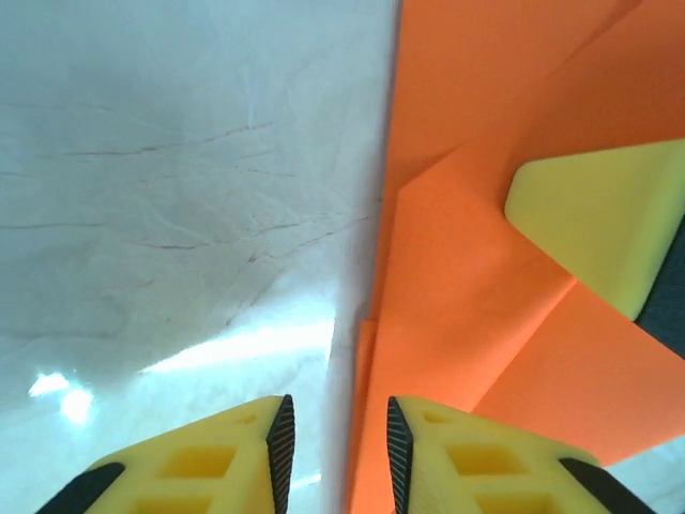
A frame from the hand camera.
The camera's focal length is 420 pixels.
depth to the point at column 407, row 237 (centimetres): 12.2
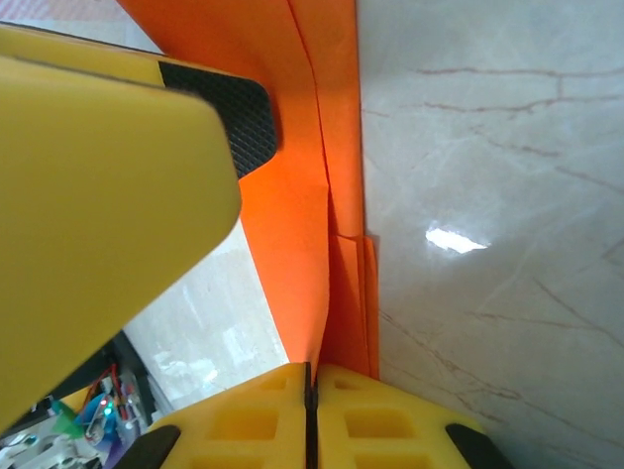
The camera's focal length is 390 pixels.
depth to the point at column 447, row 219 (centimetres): 5.7
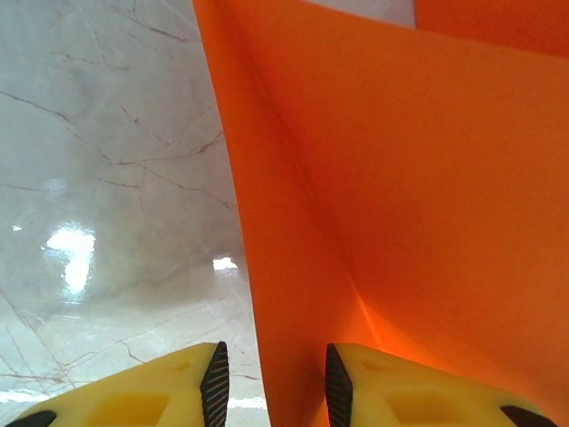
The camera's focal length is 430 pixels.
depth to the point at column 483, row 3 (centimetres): 9.3
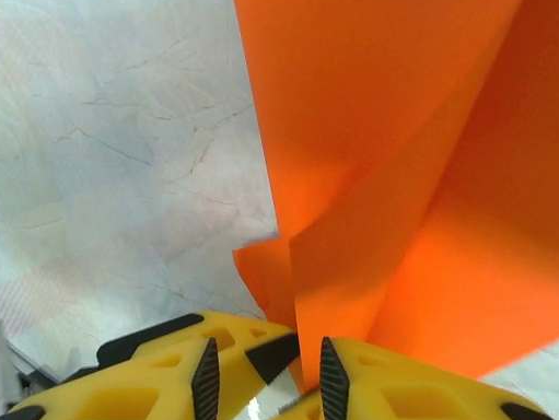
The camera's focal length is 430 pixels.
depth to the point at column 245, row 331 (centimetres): 15.7
